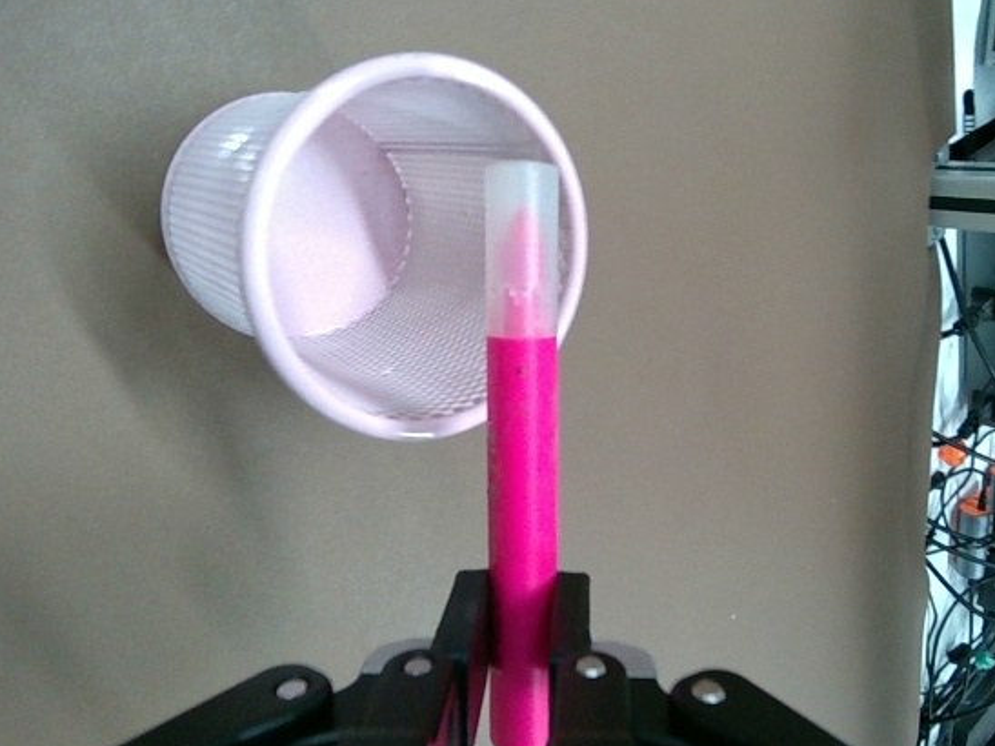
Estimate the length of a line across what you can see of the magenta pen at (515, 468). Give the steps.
Physical size ≈ 1.4 cm
Edge pixels: (488, 468), (557, 468)
Size in pixels = 557 − 488 = 69 px
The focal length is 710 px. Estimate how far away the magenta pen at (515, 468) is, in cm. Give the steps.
Depth = focal length × physical size ÷ size in pixels = 710 × 1.4 ÷ 69 = 14.4 cm
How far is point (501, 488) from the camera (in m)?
0.14
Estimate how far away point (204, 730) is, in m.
0.10
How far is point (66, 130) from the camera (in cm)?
19.6
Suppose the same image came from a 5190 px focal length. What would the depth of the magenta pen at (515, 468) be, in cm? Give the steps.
Depth = focal length × physical size ÷ size in pixels = 5190 × 1.4 ÷ 69 = 105.3 cm
